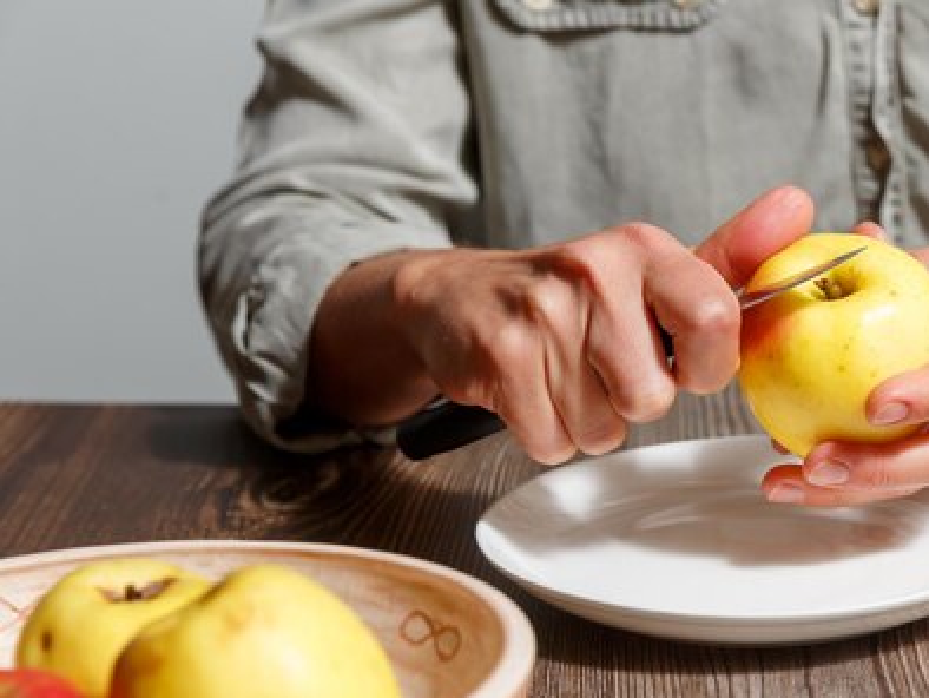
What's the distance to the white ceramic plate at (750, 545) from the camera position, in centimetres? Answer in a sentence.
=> Measured from the camera, the white ceramic plate at (750, 545) is 100.9 cm away.
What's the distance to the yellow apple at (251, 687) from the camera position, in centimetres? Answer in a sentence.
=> Measured from the camera, the yellow apple at (251, 687) is 76.0 cm away.
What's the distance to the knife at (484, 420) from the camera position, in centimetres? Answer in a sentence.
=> Measured from the camera, the knife at (484, 420) is 104.5 cm away.
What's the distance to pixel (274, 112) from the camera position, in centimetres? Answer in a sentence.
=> Measured from the camera, pixel (274, 112) is 128.6 cm away.
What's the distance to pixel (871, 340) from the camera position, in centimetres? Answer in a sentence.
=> Measured from the camera, pixel (871, 340) is 98.0 cm away.
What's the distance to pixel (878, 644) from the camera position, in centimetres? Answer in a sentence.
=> Measured from the camera, pixel (878, 644) is 94.4 cm away.
